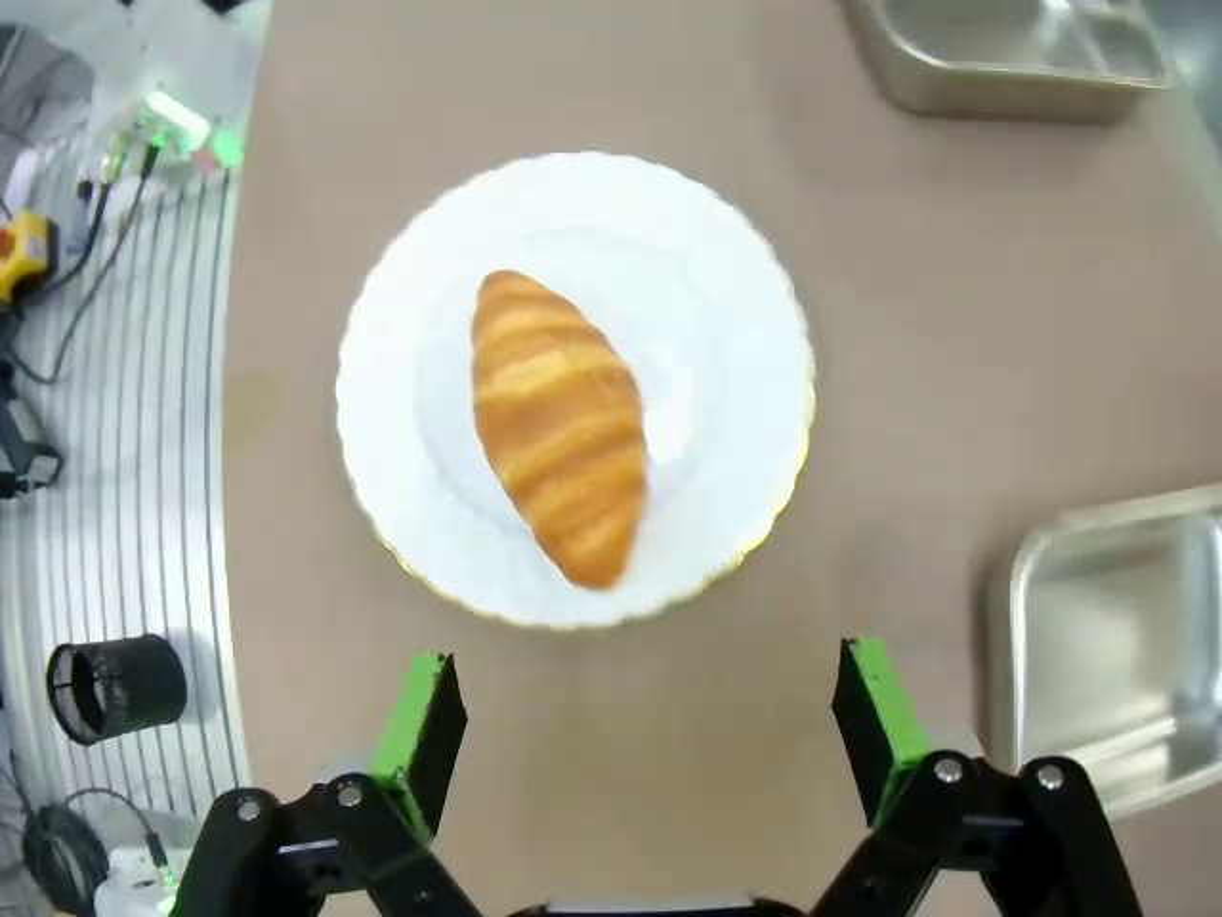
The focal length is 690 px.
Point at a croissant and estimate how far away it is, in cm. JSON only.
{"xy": [558, 449], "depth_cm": 27.0}
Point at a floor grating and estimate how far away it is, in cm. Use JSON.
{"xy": [96, 440], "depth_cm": 53.1}
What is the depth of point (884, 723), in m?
0.104
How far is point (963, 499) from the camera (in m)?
0.288
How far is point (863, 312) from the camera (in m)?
0.304
